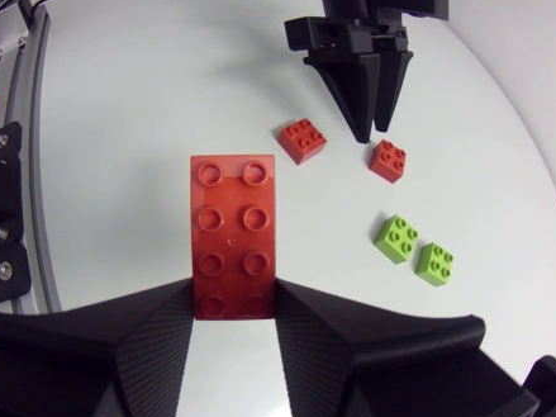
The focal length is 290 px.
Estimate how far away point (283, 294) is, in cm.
9.4
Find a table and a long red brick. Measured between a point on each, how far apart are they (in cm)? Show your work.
Table: at (136, 147), depth ≈ 24.9 cm
Long red brick: at (229, 237), depth ≈ 10.8 cm
Offset across the image ≈ 11.3 cm
Depth offset = 24.9 - 10.8 = 14.1 cm
Distance = √(offset across the image² + depth offset²) = √(11.3² + 14.1²) = 18.1 cm
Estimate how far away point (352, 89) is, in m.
0.172
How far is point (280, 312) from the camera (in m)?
0.097
